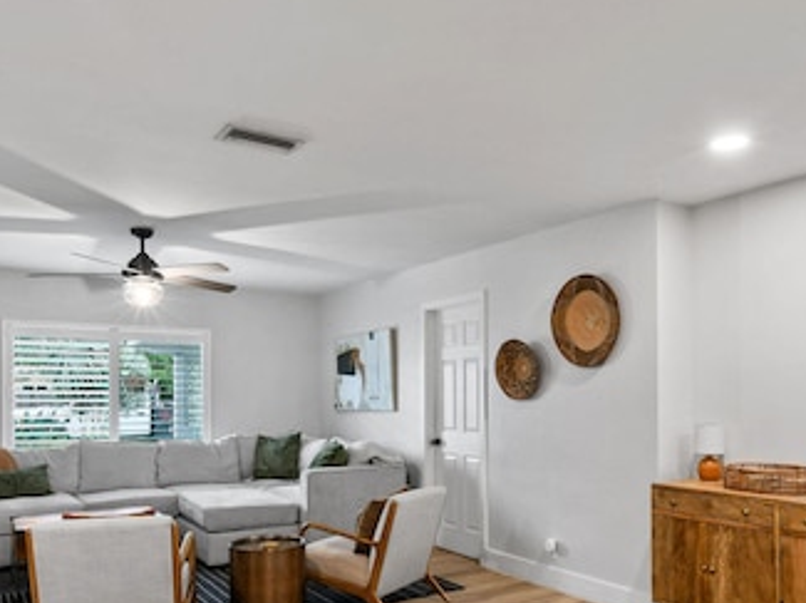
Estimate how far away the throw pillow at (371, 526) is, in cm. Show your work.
Edge pixels: (376, 499), (358, 554)
Real size ≈ 33.3 cm
Apparent size = √((376 - 358)² + (554 - 499)²) = 58 px
Focal length ≈ 760 px
Distance from the camera = focal length × real size / apparent size = 760 × 33.3 / 58 = 436.3 cm
